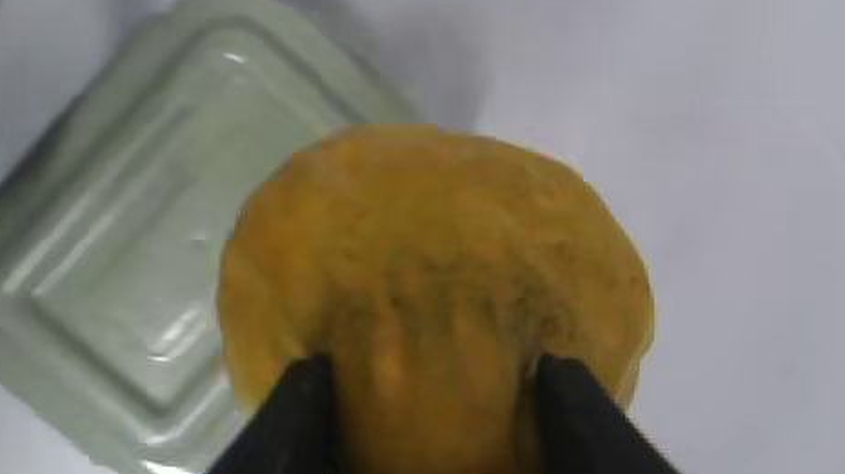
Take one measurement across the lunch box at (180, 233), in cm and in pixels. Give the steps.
Physical size ~ 14.2 cm
Edge pixels: (33, 408), (340, 45)
Apparent size = sqrt((340 - 33)**2 + (408 - 45)**2) = 475 px
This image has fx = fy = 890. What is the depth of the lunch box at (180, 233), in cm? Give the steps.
Depth = focal length * physical size / apparent size = 890 * 14.2 / 475 = 26.6 cm
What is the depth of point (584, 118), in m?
0.329
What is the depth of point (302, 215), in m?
0.135
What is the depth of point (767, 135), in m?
0.336
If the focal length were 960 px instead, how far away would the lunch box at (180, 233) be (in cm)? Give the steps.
Depth = focal length * physical size / apparent size = 960 * 14.2 / 475 = 28.7 cm
